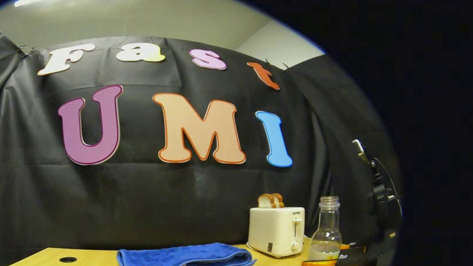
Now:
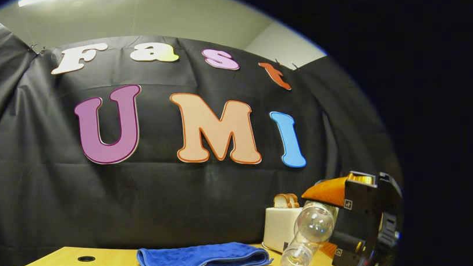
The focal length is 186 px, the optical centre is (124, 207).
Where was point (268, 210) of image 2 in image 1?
[252, 210]
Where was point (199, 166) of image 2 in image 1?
[181, 167]
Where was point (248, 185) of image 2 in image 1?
[232, 185]
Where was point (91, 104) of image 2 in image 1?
[74, 105]
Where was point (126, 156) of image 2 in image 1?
[107, 156]
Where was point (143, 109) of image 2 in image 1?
[125, 110]
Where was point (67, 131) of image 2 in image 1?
[50, 132]
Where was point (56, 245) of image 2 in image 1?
[39, 246]
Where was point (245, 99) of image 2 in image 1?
[231, 98]
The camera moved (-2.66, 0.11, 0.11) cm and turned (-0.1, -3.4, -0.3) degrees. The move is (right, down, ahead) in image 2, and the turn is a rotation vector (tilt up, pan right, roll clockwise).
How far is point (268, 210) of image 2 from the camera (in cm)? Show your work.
In image 1: (252, 210)
Lens distortion: too large to triangulate
Depth by eye ≈ 52.3 cm
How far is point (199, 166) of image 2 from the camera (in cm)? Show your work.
In image 1: (181, 167)
Lens distortion: too large to triangulate
Depth by eye ≈ 58.5 cm
